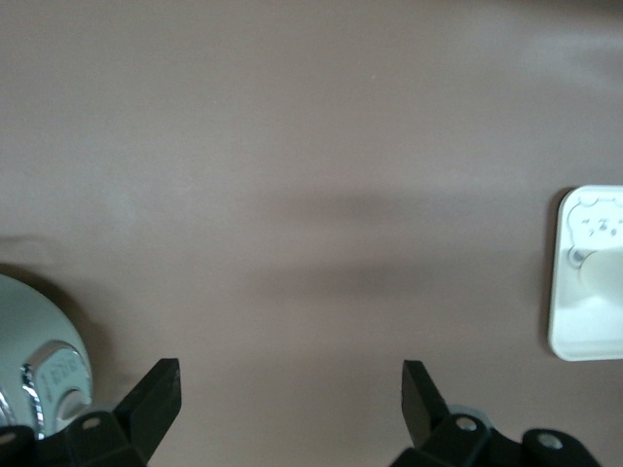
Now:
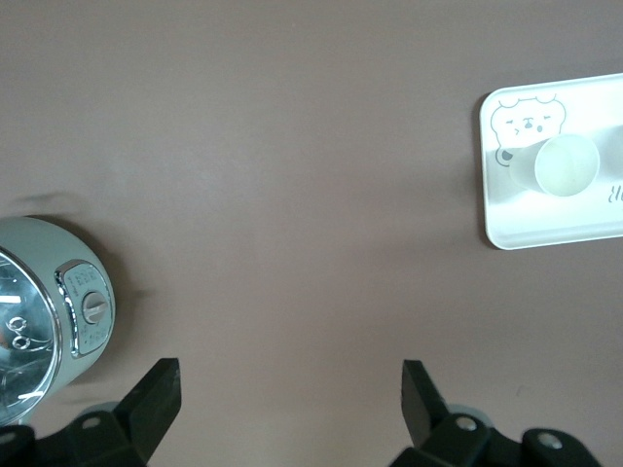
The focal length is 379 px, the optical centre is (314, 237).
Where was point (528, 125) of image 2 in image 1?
[602, 227]
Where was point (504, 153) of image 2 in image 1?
[576, 253]
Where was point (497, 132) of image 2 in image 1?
[573, 231]
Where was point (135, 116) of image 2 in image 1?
[157, 152]
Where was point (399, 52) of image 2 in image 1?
[484, 128]
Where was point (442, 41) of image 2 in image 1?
[529, 124]
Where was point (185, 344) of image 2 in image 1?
[177, 447]
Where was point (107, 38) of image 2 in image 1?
[136, 49]
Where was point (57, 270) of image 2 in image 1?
[26, 364]
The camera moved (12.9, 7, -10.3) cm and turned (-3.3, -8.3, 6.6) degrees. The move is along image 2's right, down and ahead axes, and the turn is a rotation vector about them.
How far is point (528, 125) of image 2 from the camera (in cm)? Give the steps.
Match in image 1: (602, 227)
Lens distortion: small
With the camera's turn undone = (602, 227) rotated by (3.3, 8.3, -6.6) degrees = (697, 161)
Parallax in x = 697 - 528 = 169 px
Pixels from centre = 697 - 314 = 383 px
Depth = (focal length * move right - pixels from centre * move ahead) / parallax = (379 * 12.9 - 383 * (-10.3)) / 169 = (4889.1 - (-3944.9)) / 169 = 8834 / 169 = 52.3 cm
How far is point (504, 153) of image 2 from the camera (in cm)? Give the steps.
Match in image 1: (576, 253)
Lens distortion: small
With the camera's turn undone = (576, 253) rotated by (3.3, 8.3, -6.6) degrees = (666, 194)
Parallax in x = 666 - 504 = 162 px
Pixels from centre = 666 - 314 = 352 px
Depth = (focal length * move right - pixels from centre * move ahead) / parallax = (379 * 12.9 - 352 * (-10.3)) / 162 = (4889.1 - (-3625.6)) / 162 = 8514.7 / 162 = 52.6 cm
